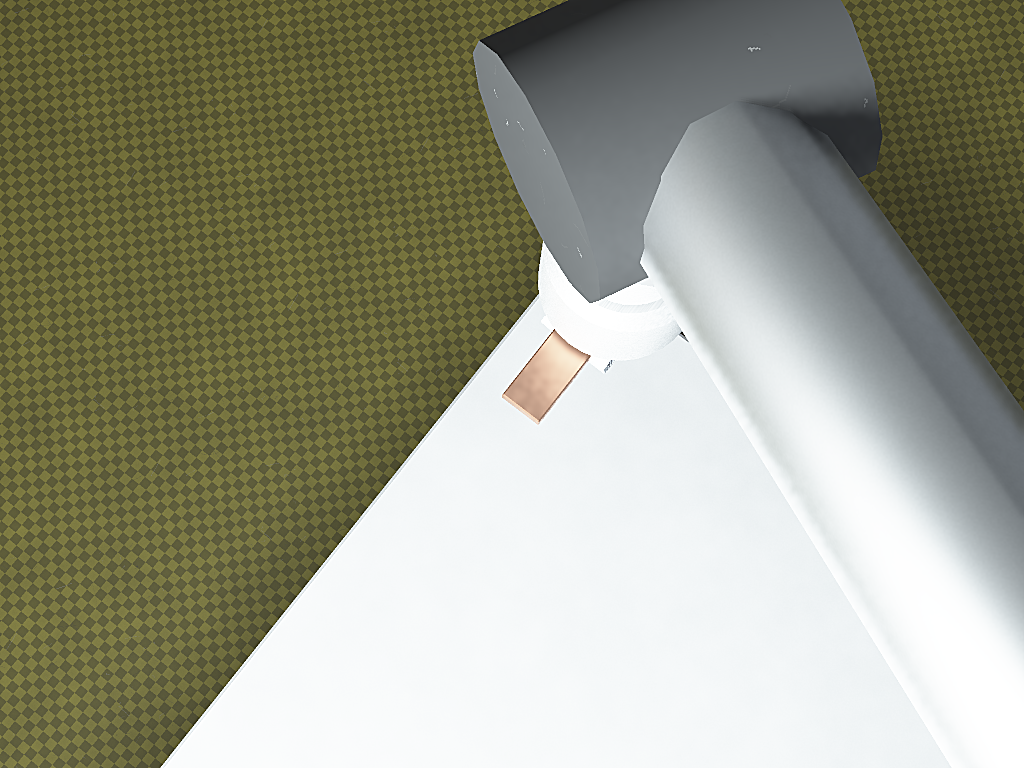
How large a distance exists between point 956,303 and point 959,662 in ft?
5.157

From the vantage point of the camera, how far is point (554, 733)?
0.998 meters

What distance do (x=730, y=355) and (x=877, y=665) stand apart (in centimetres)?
64.4

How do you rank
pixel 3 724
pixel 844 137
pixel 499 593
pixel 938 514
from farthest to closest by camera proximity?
1. pixel 3 724
2. pixel 499 593
3. pixel 844 137
4. pixel 938 514

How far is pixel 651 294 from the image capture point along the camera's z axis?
557mm

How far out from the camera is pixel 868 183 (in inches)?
75.20

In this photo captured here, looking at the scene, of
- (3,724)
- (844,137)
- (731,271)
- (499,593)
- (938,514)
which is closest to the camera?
(938,514)

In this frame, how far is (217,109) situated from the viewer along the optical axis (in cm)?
191.7

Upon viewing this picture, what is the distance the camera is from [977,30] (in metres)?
1.951

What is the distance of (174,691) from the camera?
177.9 cm

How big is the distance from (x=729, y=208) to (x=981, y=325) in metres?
1.533

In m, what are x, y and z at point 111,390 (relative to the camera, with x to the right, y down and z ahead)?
(-0.413, 0.007, 1.847)

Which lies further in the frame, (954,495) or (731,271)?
(731,271)

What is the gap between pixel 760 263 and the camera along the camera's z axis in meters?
0.403

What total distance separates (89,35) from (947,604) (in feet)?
5.622

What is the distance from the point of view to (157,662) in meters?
1.786

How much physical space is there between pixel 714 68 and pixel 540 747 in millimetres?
640

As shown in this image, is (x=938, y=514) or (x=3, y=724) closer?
(x=938, y=514)

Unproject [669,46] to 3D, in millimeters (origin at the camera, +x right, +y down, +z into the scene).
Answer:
(37, -79, 421)

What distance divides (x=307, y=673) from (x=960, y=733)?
2.227 ft

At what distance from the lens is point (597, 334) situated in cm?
58.5

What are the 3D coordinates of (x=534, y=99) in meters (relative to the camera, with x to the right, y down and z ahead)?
(0.005, -0.066, 0.417)

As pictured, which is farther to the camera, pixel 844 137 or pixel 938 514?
pixel 844 137
